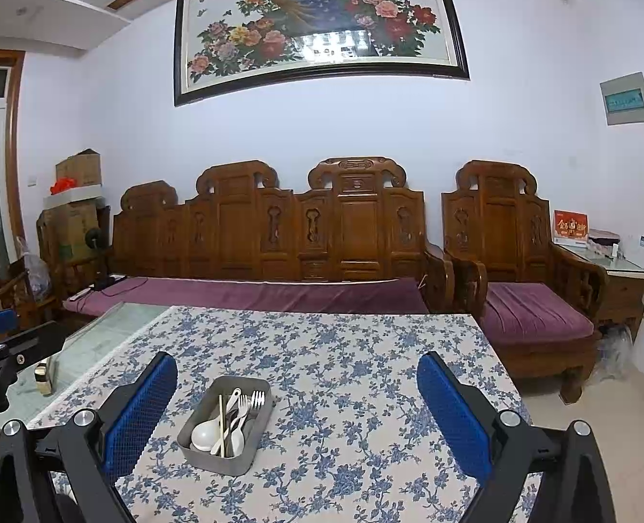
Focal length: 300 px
the surface at (275, 350) vs the surface at (167, 33) closest:
the surface at (275, 350)
the surface at (373, 242) vs the surface at (320, 500) nearer:
the surface at (320, 500)
measured depth of the surface at (173, 258):
5.7 feet
the surface at (338, 215) camera range:
5.2 feet
